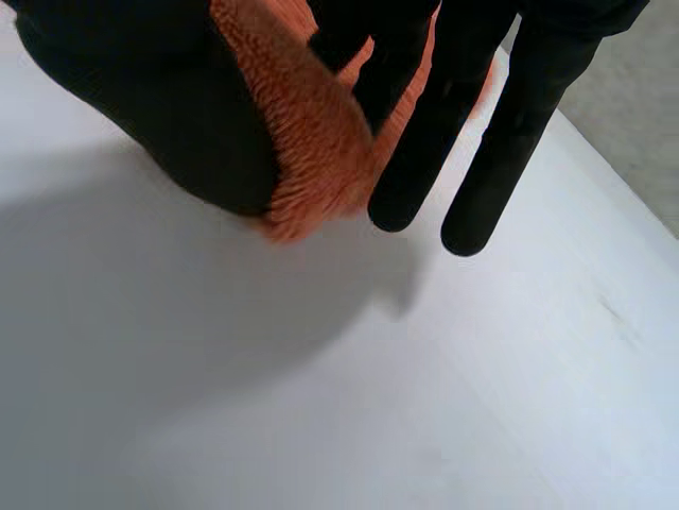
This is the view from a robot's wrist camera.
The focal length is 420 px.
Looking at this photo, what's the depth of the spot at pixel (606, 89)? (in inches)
Roughly 21.0 inches from the viewpoint.
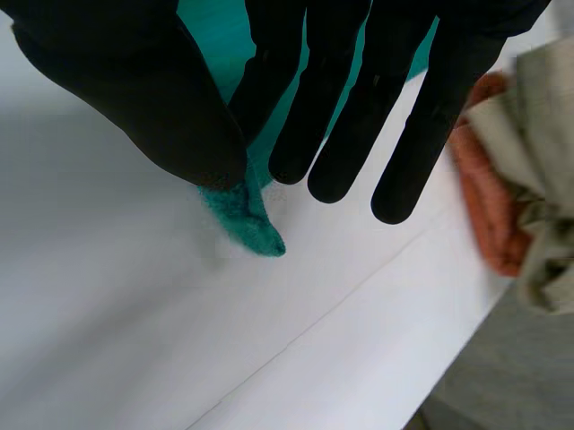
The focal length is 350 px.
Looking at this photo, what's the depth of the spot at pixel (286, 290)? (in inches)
Roughly 9.2 inches from the viewpoint.
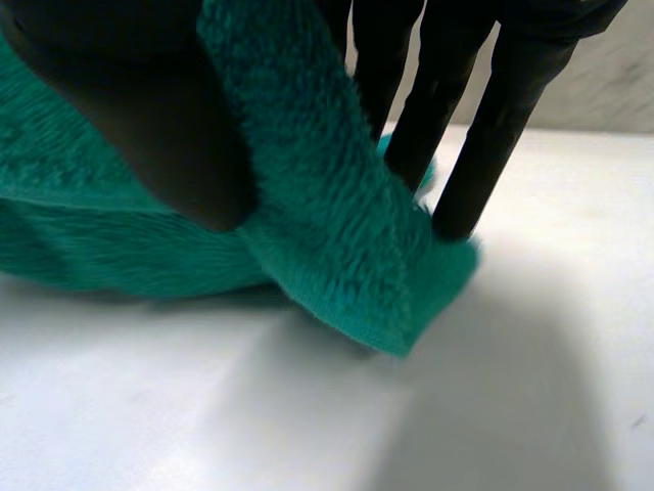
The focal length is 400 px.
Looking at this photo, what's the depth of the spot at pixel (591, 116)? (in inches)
Roughly 20.4 inches from the viewpoint.
